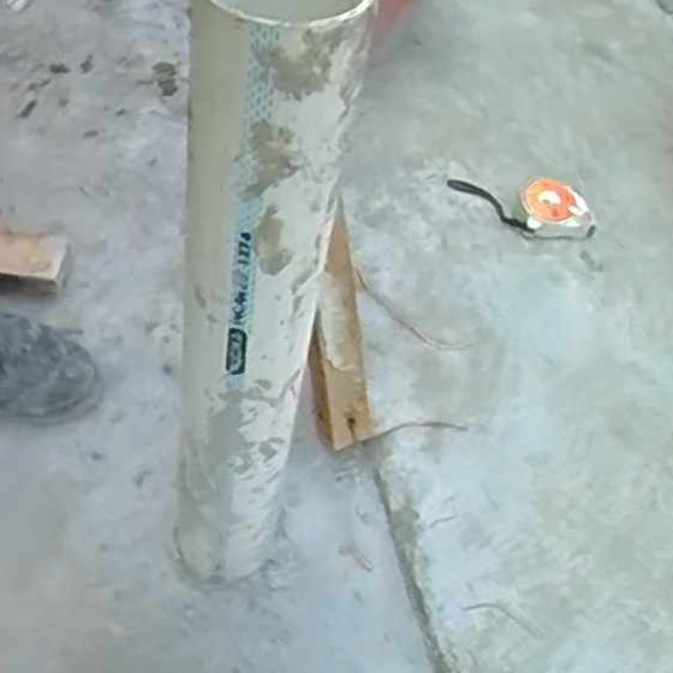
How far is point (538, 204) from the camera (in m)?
0.93
